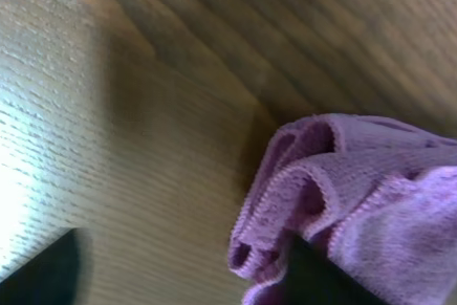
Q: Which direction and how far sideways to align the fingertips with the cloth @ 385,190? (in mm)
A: Estimate: 77 mm right.
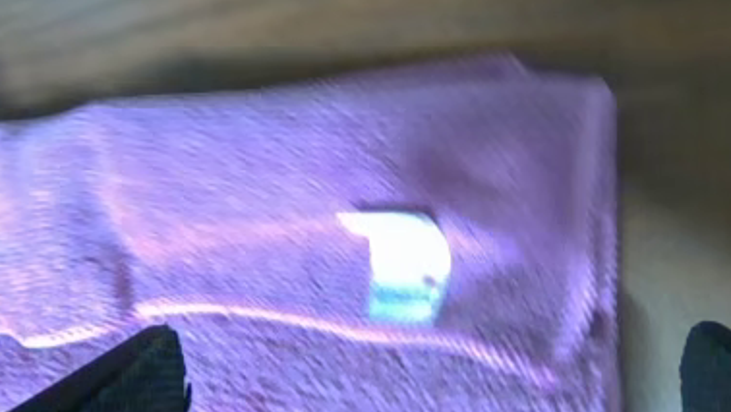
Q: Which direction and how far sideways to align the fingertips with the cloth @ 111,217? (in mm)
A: Estimate: 96 mm left.
